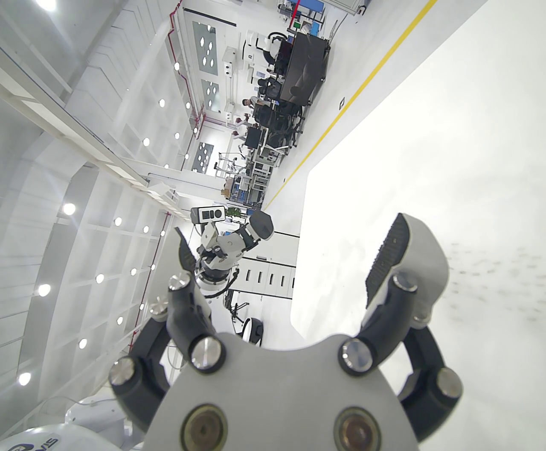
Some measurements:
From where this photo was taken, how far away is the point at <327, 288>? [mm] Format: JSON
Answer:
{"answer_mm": 513}
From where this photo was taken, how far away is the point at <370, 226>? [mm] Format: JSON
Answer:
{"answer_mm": 406}
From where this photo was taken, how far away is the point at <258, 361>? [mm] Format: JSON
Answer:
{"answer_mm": 70}
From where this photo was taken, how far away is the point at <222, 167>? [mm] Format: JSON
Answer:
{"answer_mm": 7195}
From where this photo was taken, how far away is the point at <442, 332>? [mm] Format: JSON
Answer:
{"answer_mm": 227}
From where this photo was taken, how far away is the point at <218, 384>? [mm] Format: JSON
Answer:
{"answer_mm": 64}
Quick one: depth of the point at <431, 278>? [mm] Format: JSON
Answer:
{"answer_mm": 93}
